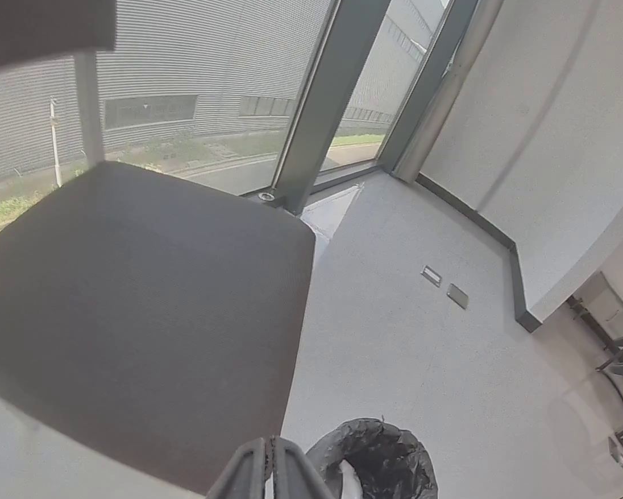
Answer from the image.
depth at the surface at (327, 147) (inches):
47.3
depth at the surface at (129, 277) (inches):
10.0
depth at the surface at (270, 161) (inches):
48.1
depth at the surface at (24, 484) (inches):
10.6
